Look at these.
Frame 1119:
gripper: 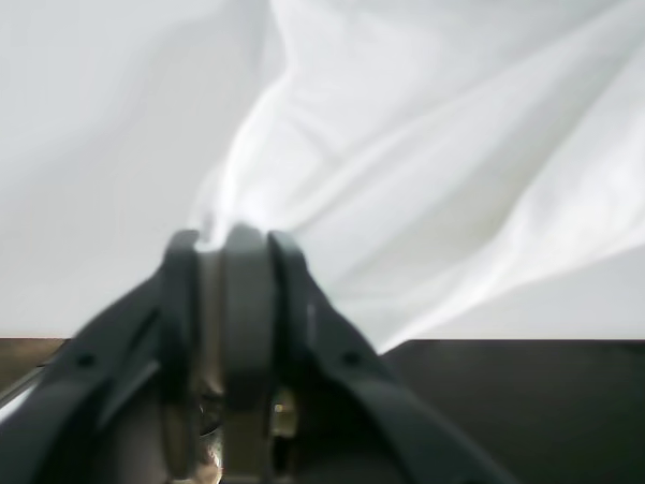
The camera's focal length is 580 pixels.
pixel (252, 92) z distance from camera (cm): 15.2
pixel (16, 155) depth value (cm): 16.6
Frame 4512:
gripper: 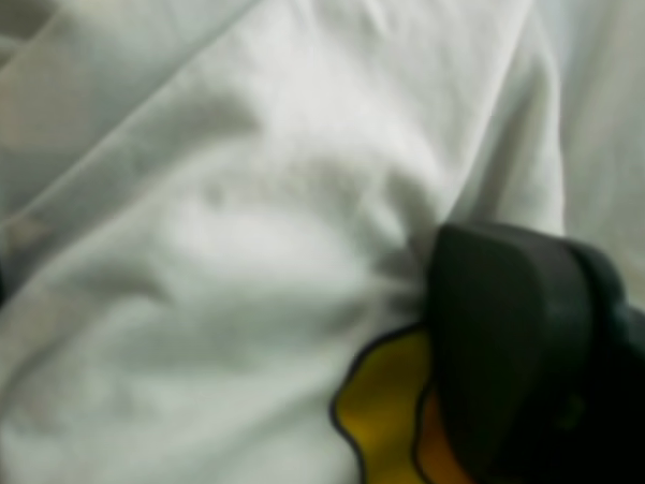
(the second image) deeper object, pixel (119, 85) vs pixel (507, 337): pixel (119, 85)
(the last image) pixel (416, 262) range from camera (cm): 10.3
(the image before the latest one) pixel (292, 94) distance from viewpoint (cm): 13.5
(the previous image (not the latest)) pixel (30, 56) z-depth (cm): 15.7
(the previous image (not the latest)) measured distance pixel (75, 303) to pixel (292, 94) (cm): 9.8
